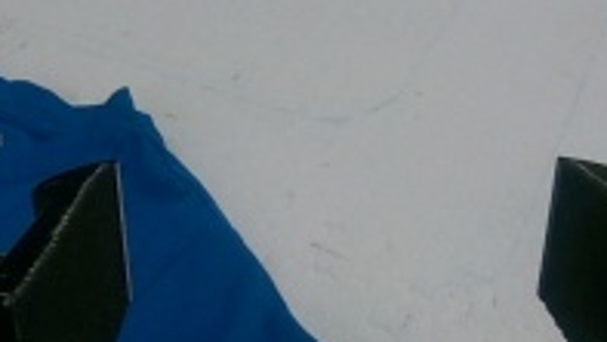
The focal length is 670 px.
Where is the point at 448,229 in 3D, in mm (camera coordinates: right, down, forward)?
(53, 22, 250)

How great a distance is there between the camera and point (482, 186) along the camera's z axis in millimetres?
265

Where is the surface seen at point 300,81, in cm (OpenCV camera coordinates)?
(-0.2, -4.2, 32.0)

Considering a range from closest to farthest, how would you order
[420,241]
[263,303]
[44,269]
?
[44,269] → [263,303] → [420,241]

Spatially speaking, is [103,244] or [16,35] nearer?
[103,244]

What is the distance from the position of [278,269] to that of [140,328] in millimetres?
53

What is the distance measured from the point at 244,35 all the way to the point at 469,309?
0.630 ft

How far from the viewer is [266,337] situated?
212mm

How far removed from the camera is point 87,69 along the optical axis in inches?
13.24

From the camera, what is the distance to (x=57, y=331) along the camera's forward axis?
80 mm

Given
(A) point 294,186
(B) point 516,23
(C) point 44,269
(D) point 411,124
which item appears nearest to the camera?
(C) point 44,269

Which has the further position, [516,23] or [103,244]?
[516,23]

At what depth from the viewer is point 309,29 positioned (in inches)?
13.85

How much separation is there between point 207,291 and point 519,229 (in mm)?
115

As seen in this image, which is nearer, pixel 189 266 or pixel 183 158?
pixel 189 266

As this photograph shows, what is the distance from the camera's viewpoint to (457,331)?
0.22 metres

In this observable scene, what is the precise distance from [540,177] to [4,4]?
31.2 cm

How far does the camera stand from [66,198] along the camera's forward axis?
3.62 inches

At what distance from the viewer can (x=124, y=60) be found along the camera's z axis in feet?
1.12

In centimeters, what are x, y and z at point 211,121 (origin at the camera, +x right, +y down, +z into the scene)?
(-4.2, -2.2, 30.1)

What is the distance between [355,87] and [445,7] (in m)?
0.08

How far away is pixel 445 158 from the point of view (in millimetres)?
277

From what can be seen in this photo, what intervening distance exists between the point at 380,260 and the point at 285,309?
1.63 inches
